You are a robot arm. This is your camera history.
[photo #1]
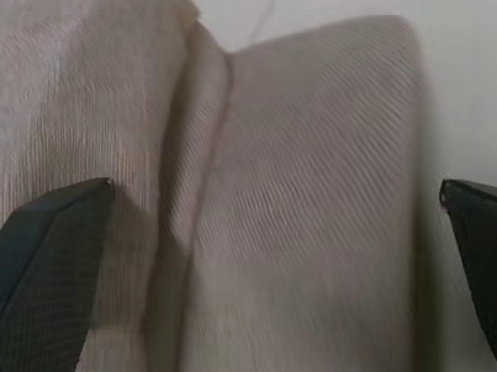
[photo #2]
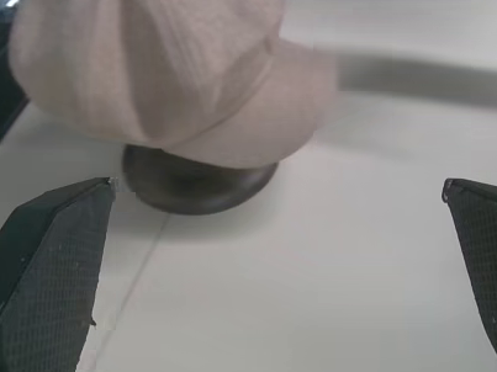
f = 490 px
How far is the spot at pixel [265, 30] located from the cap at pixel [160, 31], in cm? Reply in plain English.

Measured in 3D, the distance from the spot at pixel [265, 30] to the cap at pixel [160, 31] is 7.2 centimeters.

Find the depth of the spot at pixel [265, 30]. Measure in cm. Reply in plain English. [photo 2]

As far as I can tell, the spot at pixel [265, 30] is 31.3 centimeters from the camera.

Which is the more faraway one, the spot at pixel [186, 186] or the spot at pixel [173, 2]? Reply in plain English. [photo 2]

Measured from the camera, the farther of the spot at pixel [186, 186] and the spot at pixel [173, 2] is the spot at pixel [186, 186].

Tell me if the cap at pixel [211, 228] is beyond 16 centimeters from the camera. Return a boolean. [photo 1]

False

